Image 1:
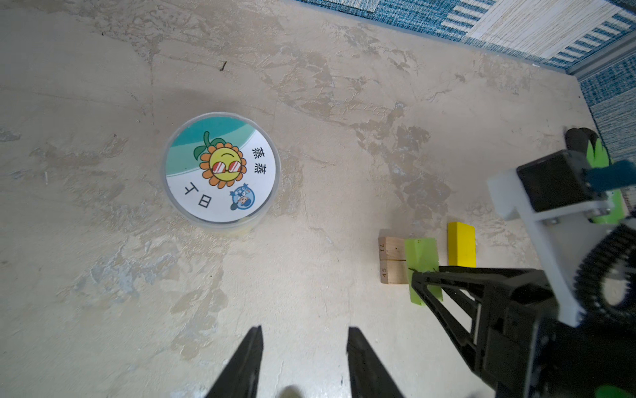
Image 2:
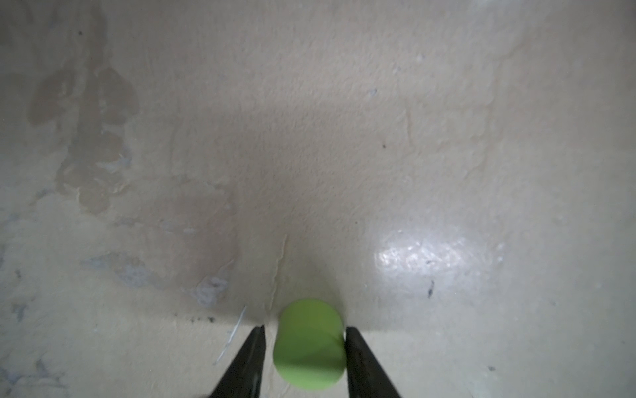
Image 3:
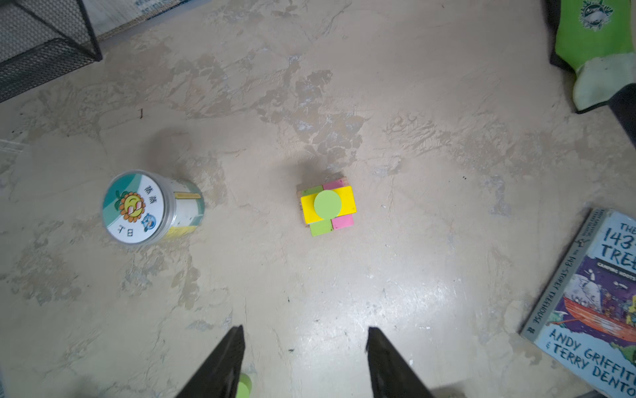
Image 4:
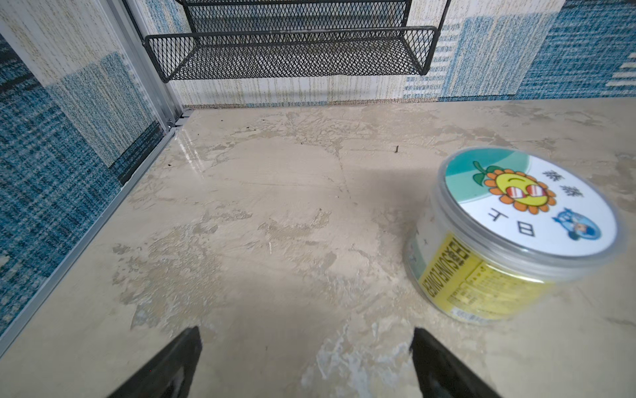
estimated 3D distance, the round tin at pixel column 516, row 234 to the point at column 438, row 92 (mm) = 377
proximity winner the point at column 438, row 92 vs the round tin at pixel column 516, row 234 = round tin at pixel column 516, row 234
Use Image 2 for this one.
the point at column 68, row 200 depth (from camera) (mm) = 98
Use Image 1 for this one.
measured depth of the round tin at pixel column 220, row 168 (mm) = 160
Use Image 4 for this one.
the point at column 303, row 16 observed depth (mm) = 325
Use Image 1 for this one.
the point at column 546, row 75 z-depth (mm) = 485
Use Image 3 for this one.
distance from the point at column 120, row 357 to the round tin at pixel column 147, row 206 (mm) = 250
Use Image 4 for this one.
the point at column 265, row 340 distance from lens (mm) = 160
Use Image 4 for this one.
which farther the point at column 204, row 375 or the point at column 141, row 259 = point at column 141, row 259
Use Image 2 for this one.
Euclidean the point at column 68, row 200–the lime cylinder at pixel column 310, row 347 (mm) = 119
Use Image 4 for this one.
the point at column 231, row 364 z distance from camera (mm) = 151
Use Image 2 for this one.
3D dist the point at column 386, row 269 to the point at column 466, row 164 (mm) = 49
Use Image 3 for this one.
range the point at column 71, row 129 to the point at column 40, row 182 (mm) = 94
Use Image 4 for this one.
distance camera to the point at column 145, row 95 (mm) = 393
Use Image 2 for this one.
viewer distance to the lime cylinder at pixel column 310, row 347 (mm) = 86
